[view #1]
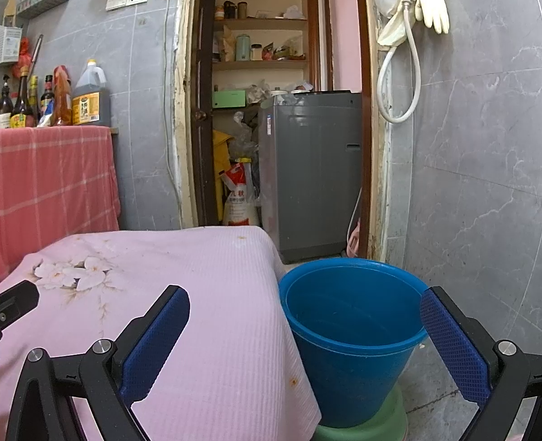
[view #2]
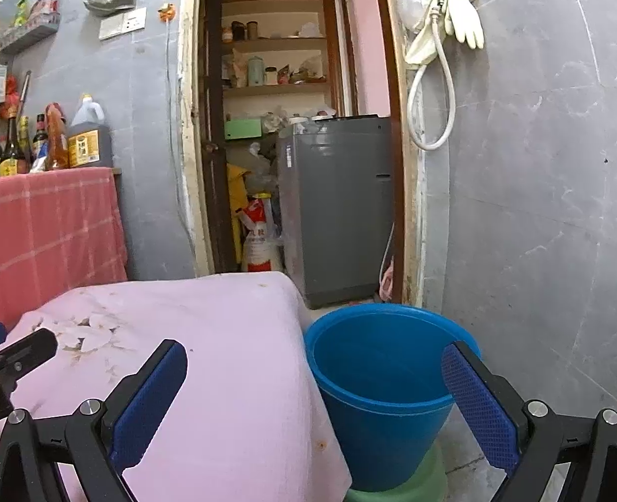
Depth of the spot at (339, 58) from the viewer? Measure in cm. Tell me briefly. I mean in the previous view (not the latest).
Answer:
I'd estimate 162.0cm.
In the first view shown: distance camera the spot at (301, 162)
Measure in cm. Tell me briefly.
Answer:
It's 128.7cm away.
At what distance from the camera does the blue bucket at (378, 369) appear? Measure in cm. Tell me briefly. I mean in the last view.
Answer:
The depth is 56.7cm.
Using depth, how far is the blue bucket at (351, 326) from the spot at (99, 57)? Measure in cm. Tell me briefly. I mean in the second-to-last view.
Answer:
Around 113.8cm.
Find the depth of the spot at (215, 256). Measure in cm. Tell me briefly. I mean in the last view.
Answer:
100.8cm or so.
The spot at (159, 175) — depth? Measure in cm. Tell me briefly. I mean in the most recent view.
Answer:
Depth: 82.2cm.
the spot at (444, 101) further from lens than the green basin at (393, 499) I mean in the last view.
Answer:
yes
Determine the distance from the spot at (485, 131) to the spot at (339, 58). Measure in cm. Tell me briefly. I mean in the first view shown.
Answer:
roughly 139.5cm
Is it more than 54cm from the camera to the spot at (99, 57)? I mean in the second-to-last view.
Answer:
yes
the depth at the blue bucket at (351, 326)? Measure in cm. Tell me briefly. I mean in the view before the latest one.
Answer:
About 57.1cm.
